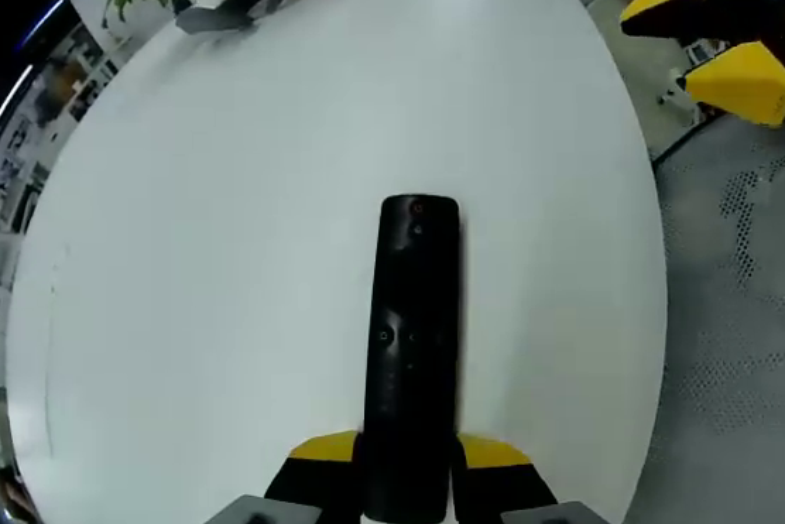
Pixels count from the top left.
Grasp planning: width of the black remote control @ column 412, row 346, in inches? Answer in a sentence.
To fit around the black remote control @ column 412, row 346, the fingers should spread 1.4 in.

